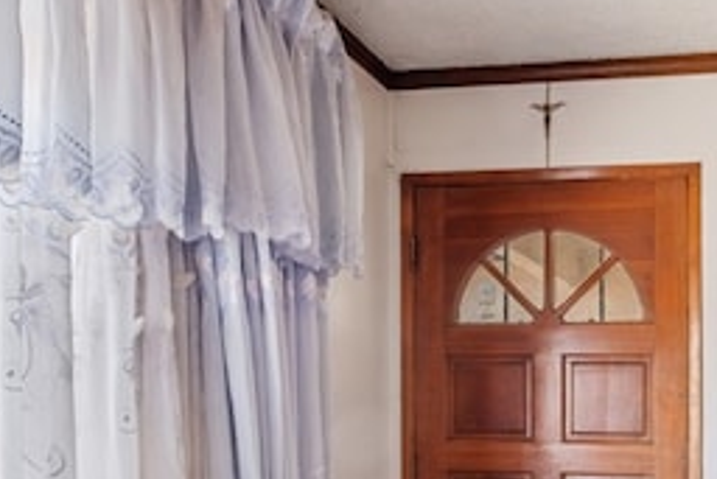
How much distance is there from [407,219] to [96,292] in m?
1.43

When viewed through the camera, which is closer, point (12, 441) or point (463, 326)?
point (12, 441)

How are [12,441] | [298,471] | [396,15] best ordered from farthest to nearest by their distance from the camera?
[396,15] → [298,471] → [12,441]

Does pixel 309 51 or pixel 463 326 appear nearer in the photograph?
pixel 309 51

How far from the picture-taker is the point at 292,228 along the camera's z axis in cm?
159

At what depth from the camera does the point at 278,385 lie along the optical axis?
1576 mm

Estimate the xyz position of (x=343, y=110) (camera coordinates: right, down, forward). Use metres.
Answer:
(-0.01, -0.31, 1.96)

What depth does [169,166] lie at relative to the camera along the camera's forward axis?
4.51 feet

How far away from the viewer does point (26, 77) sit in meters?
1.26

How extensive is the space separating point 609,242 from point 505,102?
61 cm

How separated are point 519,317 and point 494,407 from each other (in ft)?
1.07

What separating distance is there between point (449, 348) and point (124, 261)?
137 cm

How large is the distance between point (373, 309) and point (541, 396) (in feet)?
2.11

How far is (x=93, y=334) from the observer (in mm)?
1332

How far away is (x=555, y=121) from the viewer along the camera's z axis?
8.09ft

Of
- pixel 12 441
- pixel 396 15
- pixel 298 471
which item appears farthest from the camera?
pixel 396 15

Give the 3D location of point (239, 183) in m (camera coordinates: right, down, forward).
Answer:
(-0.20, -0.09, 1.52)

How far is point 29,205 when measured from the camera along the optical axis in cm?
124

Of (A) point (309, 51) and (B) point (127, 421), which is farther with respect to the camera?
(A) point (309, 51)

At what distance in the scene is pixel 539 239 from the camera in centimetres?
244

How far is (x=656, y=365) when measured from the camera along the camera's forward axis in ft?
7.17

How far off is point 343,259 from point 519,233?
86cm

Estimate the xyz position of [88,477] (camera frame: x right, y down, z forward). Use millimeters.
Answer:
(-414, 396, 1278)
